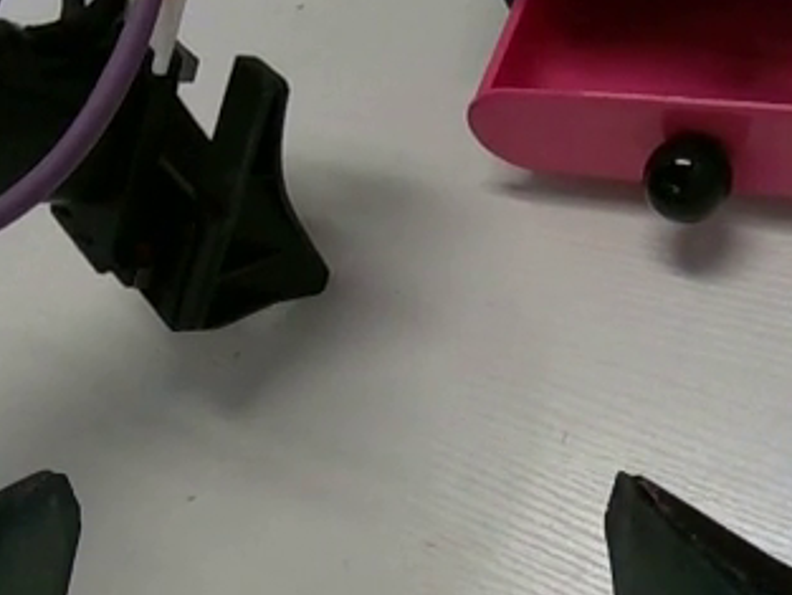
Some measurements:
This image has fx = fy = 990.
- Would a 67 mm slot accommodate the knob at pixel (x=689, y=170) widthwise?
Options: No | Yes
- Yes
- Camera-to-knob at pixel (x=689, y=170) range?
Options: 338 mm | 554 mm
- 338 mm
